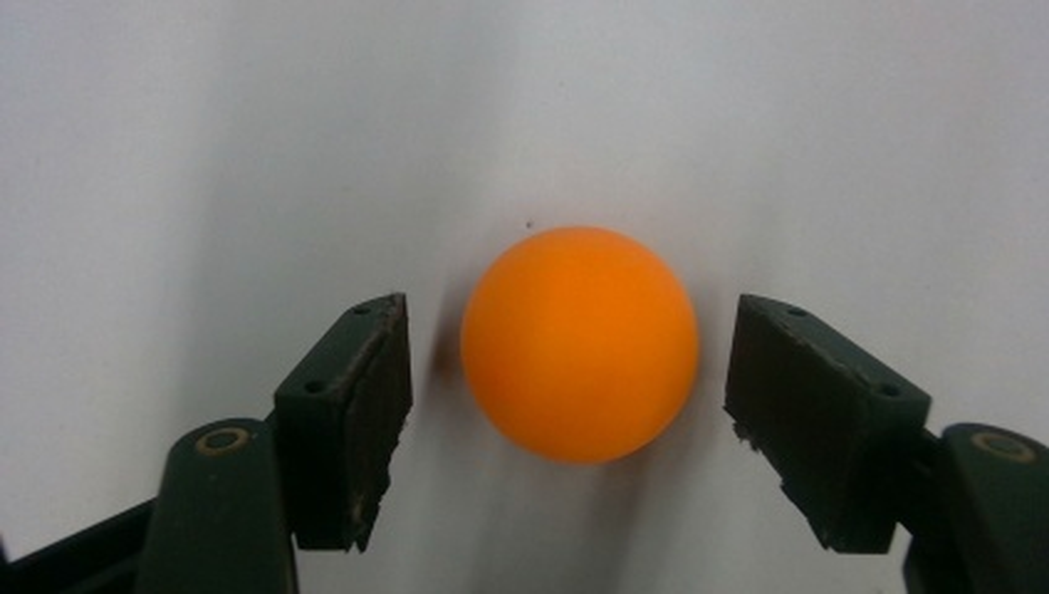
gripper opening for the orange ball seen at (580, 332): 4.1 centimetres
